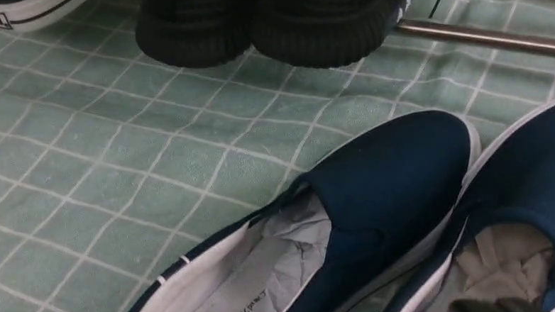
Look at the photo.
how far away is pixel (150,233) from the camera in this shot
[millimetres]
425mm
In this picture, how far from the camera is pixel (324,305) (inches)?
12.5in
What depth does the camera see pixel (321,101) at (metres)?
0.496m
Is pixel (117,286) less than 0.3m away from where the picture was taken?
nope
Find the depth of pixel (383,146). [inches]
14.2in
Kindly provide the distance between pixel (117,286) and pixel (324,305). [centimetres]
14.8cm
